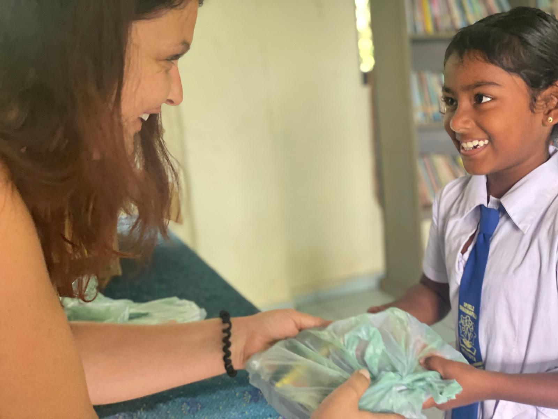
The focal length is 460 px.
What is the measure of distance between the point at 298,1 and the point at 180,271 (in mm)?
1660

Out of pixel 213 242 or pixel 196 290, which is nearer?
pixel 196 290

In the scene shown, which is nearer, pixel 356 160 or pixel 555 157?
pixel 555 157

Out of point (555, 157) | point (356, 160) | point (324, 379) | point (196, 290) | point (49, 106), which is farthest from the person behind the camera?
point (356, 160)

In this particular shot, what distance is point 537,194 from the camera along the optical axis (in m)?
0.74

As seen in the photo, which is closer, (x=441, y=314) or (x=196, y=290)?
(x=441, y=314)

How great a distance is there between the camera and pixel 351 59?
2.50 meters

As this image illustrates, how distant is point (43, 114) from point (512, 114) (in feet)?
2.13

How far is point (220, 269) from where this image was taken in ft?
7.95

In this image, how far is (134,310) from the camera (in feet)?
3.29

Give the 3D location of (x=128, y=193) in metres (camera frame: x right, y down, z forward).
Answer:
(-0.17, -0.02, 0.53)

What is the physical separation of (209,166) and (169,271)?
1041 millimetres

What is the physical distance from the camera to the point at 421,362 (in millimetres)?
641

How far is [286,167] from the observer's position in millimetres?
2514

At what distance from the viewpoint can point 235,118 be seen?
2.24 m

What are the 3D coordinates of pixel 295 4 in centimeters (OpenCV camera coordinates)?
(9, -105, 234)

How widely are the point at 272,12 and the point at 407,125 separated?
87 cm

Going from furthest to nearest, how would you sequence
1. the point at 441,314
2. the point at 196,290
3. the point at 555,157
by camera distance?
the point at 196,290
the point at 441,314
the point at 555,157

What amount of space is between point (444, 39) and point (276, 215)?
1.20 m

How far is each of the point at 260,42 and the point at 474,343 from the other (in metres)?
1.83

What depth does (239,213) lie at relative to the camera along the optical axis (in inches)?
93.1

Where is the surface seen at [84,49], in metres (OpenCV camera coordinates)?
(-0.18, -0.15, 0.44)

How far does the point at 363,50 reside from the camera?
98.1 inches
